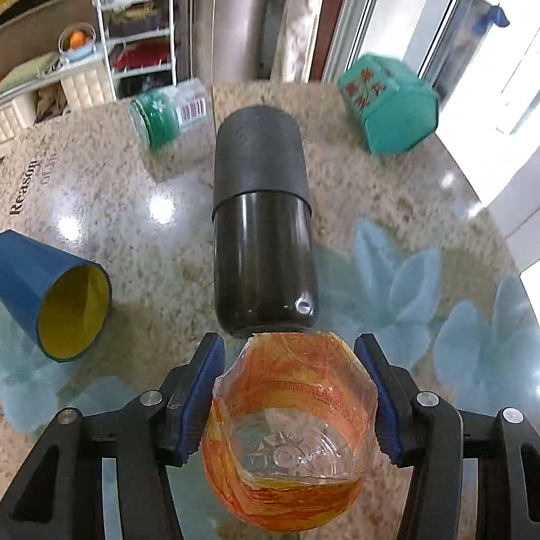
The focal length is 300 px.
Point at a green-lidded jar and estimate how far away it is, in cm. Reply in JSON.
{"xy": [169, 115], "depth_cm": 24.8}
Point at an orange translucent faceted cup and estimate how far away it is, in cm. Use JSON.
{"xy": [292, 432], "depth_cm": 6.8}
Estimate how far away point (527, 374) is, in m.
0.231
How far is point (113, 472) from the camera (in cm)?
14.9
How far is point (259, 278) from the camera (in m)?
0.173
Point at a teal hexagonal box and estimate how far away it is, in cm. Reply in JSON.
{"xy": [388, 104], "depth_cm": 26.8}
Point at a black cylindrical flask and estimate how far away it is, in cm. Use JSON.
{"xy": [260, 225], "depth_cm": 18.2}
